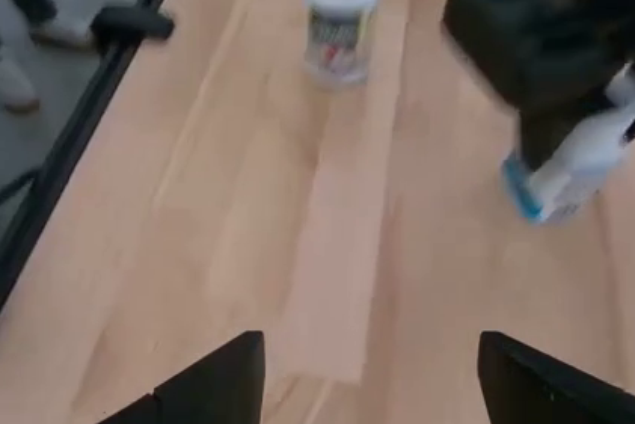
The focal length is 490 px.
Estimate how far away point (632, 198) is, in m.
0.313
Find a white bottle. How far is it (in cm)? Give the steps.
Location: (337, 58)
Opposite edges: (308, 38), (370, 38)
Apparent size = 370 - 308 = 62 px
Real size ≈ 4.1 cm
Distance = focal length * real size / apparent size = 490 * 4.1 / 62 = 32.4 cm
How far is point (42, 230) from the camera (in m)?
0.282
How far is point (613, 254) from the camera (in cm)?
29.1
